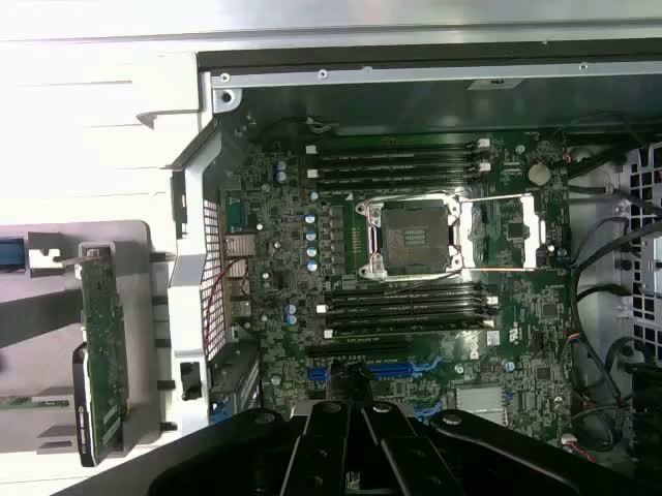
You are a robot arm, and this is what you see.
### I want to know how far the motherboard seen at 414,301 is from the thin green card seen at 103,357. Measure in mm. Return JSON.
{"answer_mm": 258}

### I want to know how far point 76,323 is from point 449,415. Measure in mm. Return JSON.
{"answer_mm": 374}

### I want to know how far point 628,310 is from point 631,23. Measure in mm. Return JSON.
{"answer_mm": 268}

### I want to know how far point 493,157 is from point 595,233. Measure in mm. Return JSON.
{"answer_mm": 121}

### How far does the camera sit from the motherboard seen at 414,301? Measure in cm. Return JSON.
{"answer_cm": 36.3}

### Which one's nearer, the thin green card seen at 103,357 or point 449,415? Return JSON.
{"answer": "point 449,415"}

